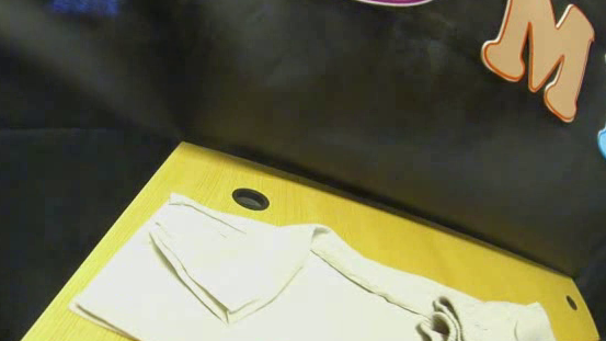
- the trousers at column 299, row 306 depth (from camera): 7.5 cm
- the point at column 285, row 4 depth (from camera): 9.7 cm
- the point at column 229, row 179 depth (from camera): 11.9 cm
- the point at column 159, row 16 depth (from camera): 9.6 cm
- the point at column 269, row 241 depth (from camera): 8.5 cm
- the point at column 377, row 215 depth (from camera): 13.1 cm
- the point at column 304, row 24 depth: 10.0 cm
